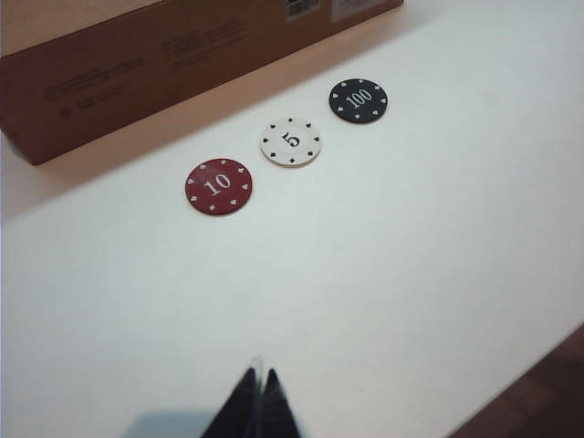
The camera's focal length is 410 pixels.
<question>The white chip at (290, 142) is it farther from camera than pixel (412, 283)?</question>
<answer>Yes</answer>
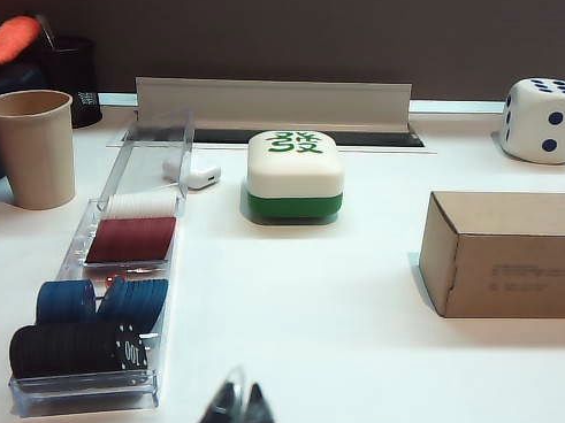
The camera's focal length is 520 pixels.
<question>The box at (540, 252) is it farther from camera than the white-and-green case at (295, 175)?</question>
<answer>No</answer>
